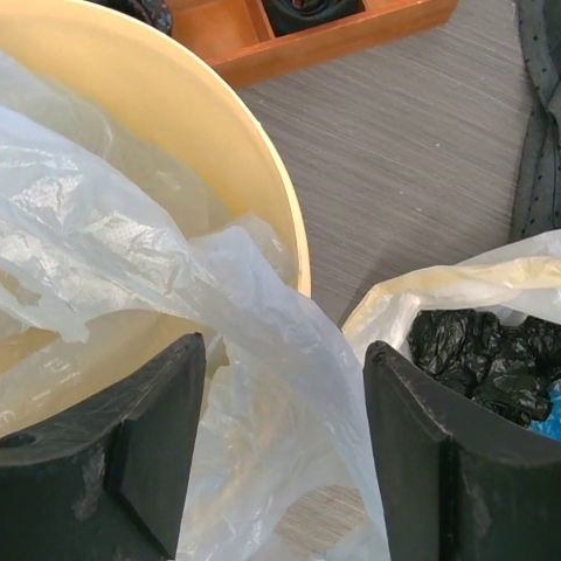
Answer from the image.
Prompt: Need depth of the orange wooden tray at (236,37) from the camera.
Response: 46.2 cm

